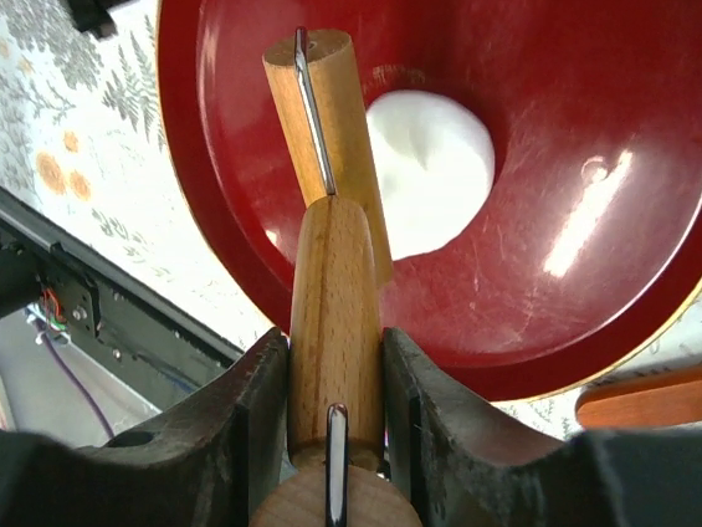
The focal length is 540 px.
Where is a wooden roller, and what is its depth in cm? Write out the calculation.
Location: (336, 328)
Opposite edges: (291, 333), (379, 333)
Span in pixels = 379 - 291 = 88 px
Physical span ≈ 2.3 cm
Depth = focal length × physical span / span in pixels = 540 × 2.3 / 88 = 14.1 cm
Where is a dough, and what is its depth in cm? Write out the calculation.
Location: (431, 141)
Opposite edges: (422, 92), (449, 240)
Span in pixels = √((449 - 422)² + (240 - 92)²) = 150 px
Physical span ≈ 7.2 cm
Depth = focal length × physical span / span in pixels = 540 × 7.2 / 150 = 25.9 cm
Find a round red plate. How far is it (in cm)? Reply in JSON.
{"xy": [599, 60], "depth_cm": 21.7}
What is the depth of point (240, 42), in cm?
30.9
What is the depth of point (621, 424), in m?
0.266
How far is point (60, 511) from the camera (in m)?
0.033
